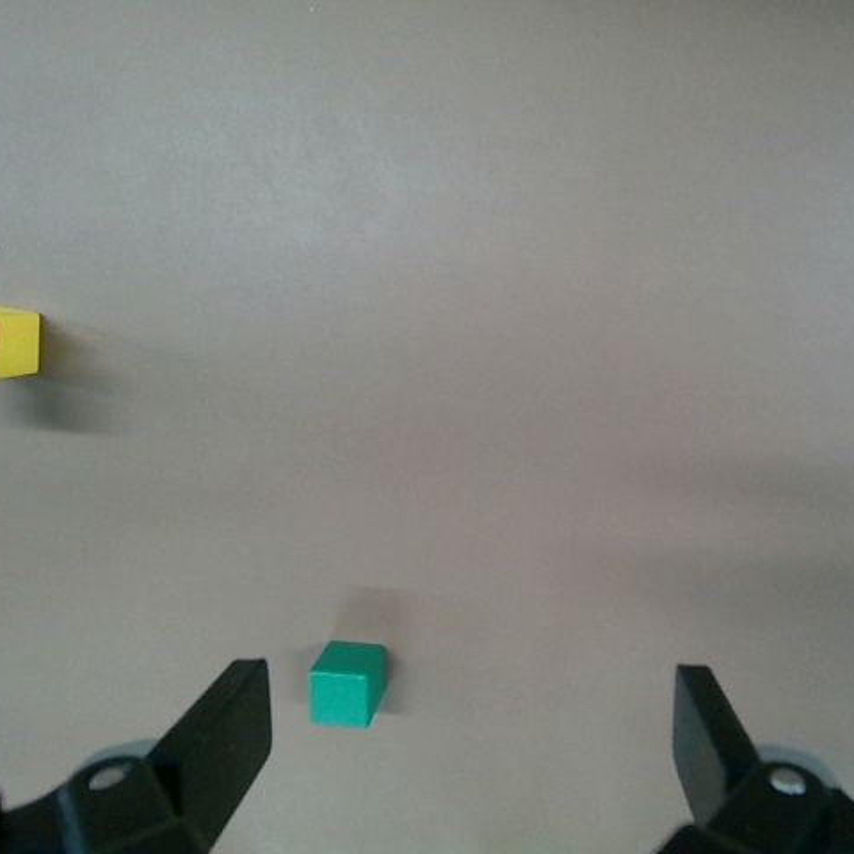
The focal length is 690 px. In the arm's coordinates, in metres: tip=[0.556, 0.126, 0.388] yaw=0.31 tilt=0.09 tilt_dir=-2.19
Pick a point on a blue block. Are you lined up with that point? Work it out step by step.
Blue block: pixel (349, 671)
Going straight down, the gripper lands at: (542, 420)
Error right in the image ≈ -0.157 m
Error up in the image ≈ -0.202 m
Image right, in the arm's axes = (cos(yaw), sin(yaw)) = (cos(0.31), sin(0.31)) = (0.952, 0.305)
Image up, in the arm's axes = (-sin(yaw), cos(yaw)) = (-0.305, 0.952)
Move = error right * image right + error up * image up = -0.157 * (0.952, 0.305) + (-0.202) * (-0.305, 0.952) = (-0.088, -0.240) m
Target = tip + move = (0.556, 0.126) + (-0.088, -0.240) = (0.468, -0.114) m
Length of the move = sqrt((-0.088)^2 + (-0.240)^2) = 0.256 m
Lined up (within 0.02 m)? 0.256 >= 0.02, so no
